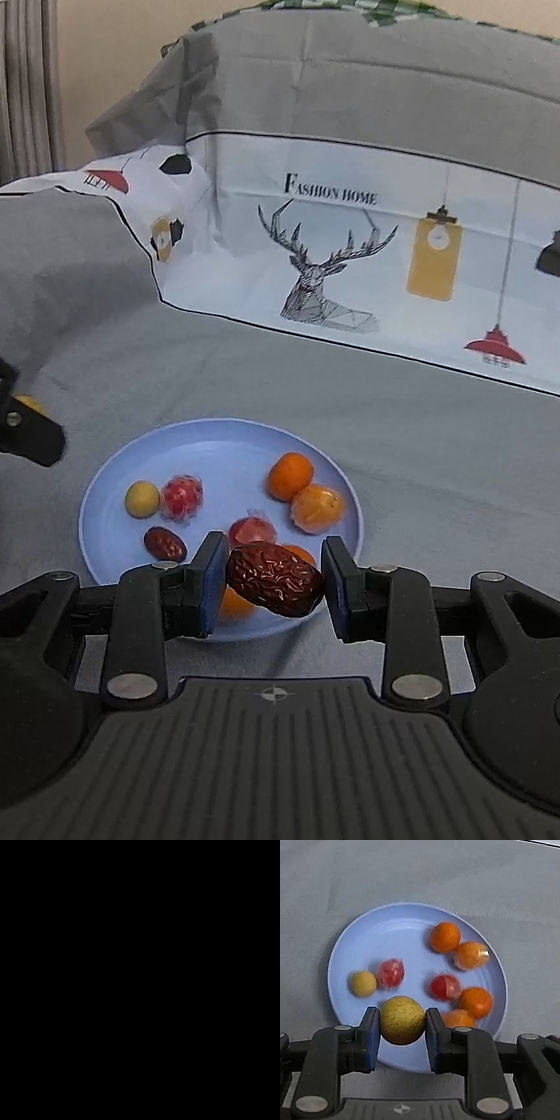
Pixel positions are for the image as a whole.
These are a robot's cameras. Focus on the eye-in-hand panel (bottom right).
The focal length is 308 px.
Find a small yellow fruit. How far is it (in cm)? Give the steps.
Position in the image: (362, 983)
Edge pixels: (349, 983), (377, 983)
Span in pixels = 377 - 349 = 28 px
Actual span ≈ 2.9 cm
Depth = focal length · actual span / span in pixels = 308 · 2.9 / 28 = 31.9 cm
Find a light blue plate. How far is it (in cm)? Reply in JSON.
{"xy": [388, 928], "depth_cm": 35.9}
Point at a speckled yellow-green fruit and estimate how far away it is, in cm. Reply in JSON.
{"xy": [401, 1019], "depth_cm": 12.7}
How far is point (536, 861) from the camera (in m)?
0.507
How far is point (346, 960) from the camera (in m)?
0.323
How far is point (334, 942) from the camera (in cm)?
34.4
